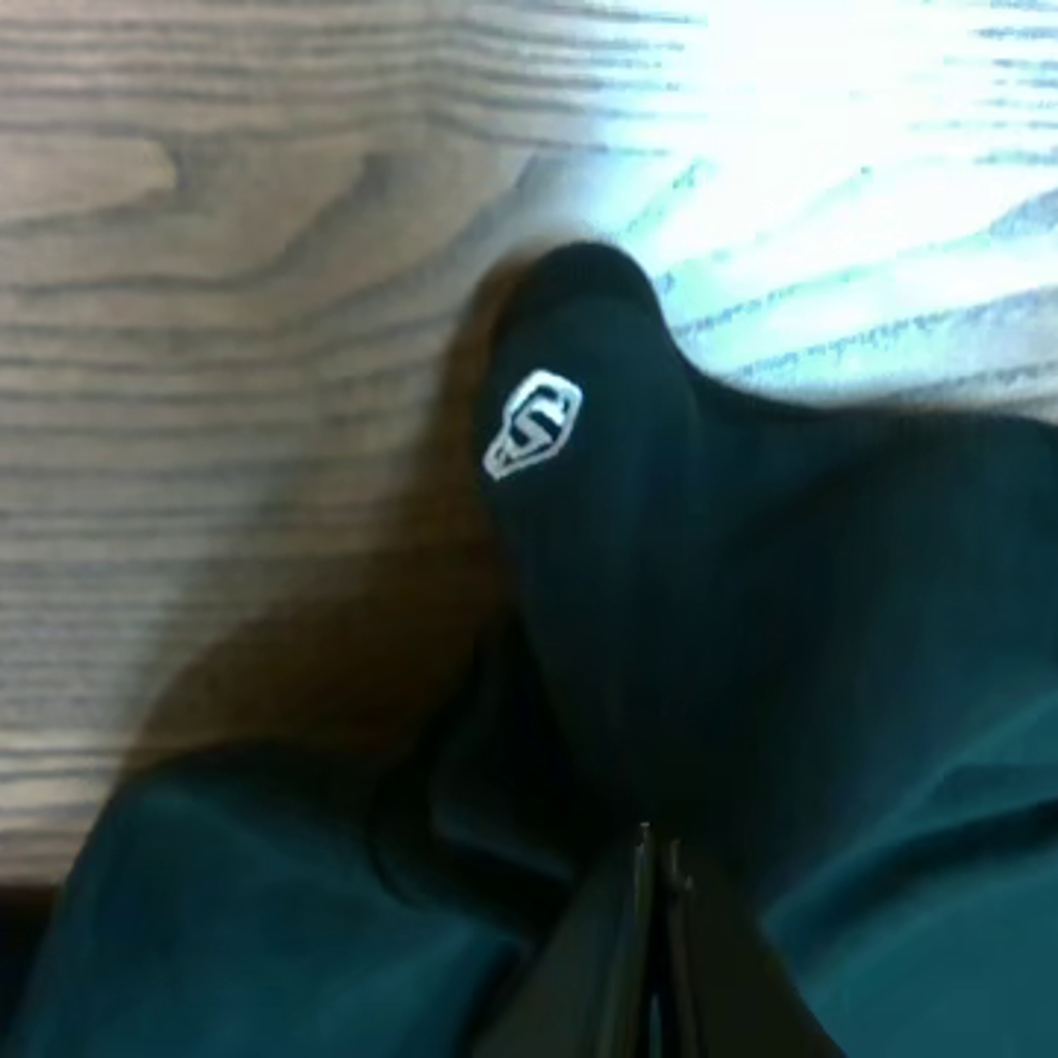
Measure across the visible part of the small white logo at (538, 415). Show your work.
Real size ~ 2.1 cm
Edge pixels: (516, 471), (555, 376)
Size in the image = sqrt((555 - 516)**2 + (471 - 376)**2) = 103 px
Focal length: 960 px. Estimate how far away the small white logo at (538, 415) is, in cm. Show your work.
Distance = focal length * real size / size in the image = 960 * 2.1 / 103 = 19.6 cm
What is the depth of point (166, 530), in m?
0.198
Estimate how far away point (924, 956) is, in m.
0.243
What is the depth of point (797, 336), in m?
0.198
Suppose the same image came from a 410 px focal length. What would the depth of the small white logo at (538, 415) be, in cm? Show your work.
Distance = focal length * real size / size in the image = 410 * 2.1 / 103 = 8.4 cm
